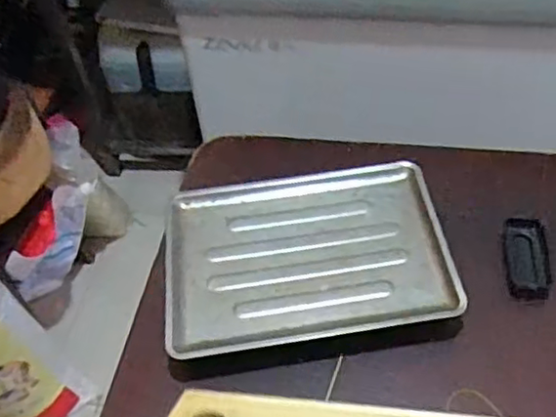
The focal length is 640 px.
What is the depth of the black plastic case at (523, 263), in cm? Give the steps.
Endpoints: (521, 217), (532, 300)
Actual span ≈ 10.5 cm
Apparent span = √((532 - 521)² + (300 - 217)²) = 84 px
Distance from the camera = focal length × actual span / apparent span = 640 × 10.5 / 84 = 80.0 cm
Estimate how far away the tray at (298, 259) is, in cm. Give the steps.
Endpoints: (165, 284), (446, 240)
Actual span ≈ 35.3 cm
Apparent span = √((446 - 165)² + (284 - 240)²) = 284 px
Distance from the camera = focal length × actual span / apparent span = 640 × 35.3 / 284 = 79.5 cm
